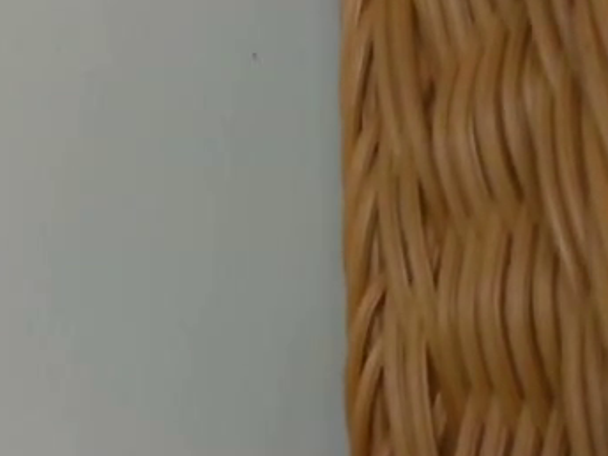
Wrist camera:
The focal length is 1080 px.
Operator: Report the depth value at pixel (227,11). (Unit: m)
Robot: Depth: 0.237 metres.
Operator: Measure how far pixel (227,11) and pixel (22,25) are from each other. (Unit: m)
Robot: My estimate is 0.045 metres.
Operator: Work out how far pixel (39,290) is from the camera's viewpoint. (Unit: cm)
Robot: 21.3 centimetres, roughly.
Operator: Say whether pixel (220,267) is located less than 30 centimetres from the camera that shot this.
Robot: yes
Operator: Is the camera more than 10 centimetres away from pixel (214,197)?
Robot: yes
